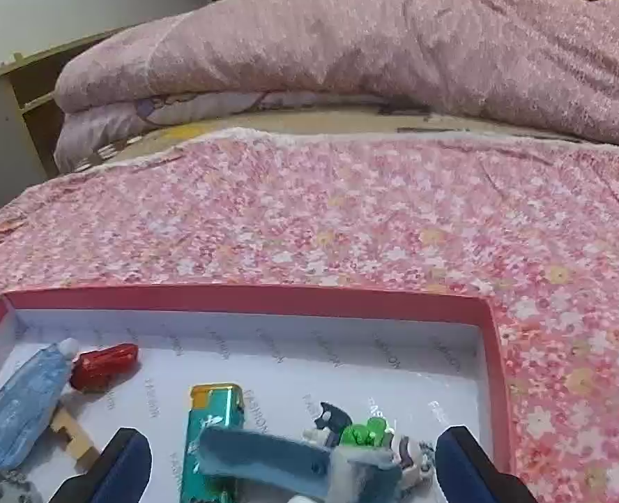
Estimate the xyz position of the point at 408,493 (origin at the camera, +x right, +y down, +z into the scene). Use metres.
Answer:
(0.037, 0.087, 0.135)

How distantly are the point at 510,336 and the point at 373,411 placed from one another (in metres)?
0.075

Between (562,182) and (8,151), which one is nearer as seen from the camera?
(562,182)

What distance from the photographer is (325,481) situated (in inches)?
4.87

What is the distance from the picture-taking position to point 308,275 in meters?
0.244

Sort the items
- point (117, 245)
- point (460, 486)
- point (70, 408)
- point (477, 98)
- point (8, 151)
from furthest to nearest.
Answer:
point (8, 151), point (477, 98), point (117, 245), point (70, 408), point (460, 486)

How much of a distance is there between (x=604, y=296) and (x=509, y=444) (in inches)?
4.78

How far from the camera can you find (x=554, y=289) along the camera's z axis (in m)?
0.192

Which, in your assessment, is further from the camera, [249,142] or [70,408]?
[249,142]

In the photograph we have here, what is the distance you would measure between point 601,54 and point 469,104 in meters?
0.212

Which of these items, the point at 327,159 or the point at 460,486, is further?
the point at 327,159

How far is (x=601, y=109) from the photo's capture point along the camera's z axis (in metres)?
0.430

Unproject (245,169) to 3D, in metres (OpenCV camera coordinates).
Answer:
(-0.060, -0.079, 0.401)

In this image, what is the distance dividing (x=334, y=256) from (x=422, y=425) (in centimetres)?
12.4

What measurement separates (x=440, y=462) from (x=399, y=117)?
1.718 feet

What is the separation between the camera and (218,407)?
164 mm

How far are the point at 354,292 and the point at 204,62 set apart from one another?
59.1 centimetres

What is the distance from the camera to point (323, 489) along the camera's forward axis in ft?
0.404

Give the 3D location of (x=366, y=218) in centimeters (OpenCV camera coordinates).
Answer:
(4.0, -2.3, 29.9)

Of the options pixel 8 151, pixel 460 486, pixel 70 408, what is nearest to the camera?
pixel 460 486

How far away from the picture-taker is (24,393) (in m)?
0.168

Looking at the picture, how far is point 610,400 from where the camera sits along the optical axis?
140 mm

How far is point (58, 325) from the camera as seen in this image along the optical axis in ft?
0.742
